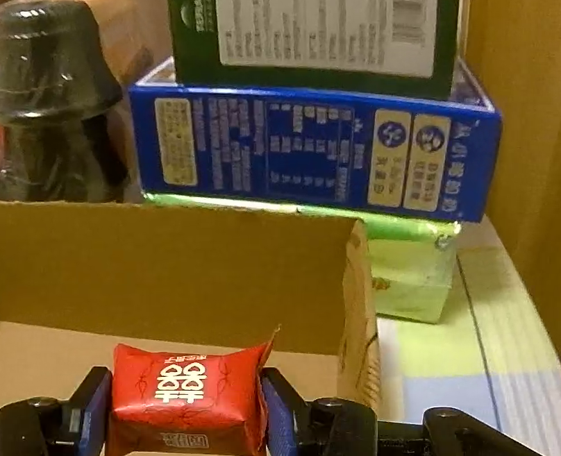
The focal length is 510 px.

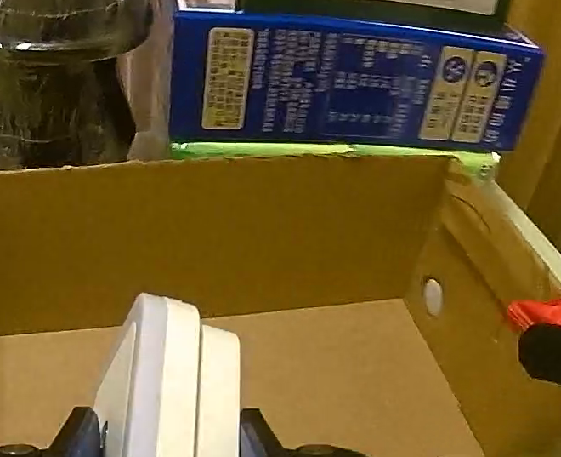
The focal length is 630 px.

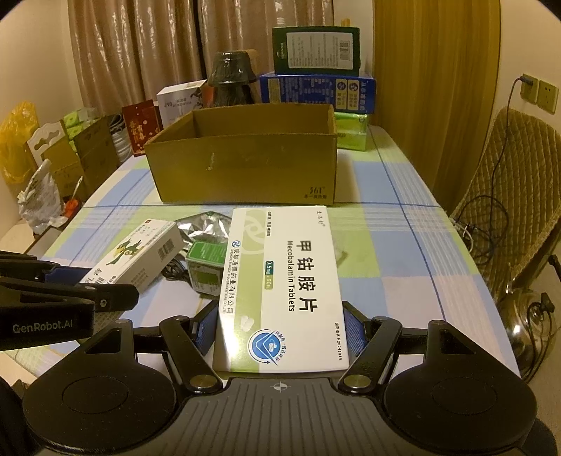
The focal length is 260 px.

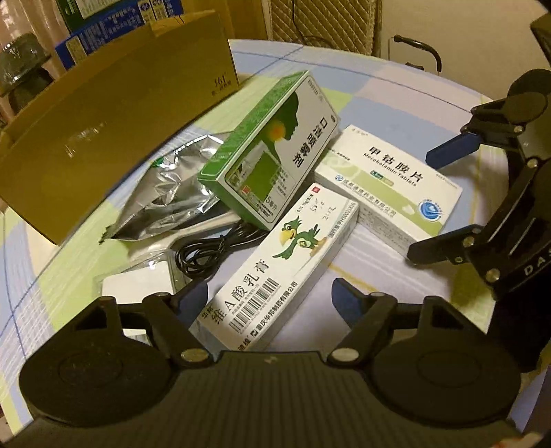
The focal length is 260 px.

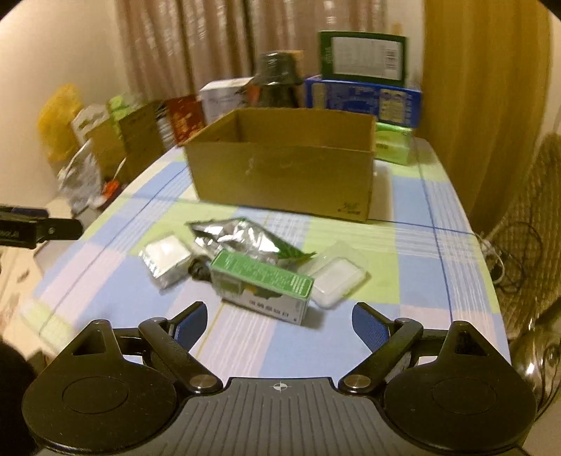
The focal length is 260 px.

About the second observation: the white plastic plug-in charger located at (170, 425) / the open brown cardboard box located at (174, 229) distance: 0.249 m
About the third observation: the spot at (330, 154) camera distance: 0.382 m
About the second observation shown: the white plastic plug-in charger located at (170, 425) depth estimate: 0.132 m
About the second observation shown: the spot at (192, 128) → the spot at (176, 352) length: 0.301 m
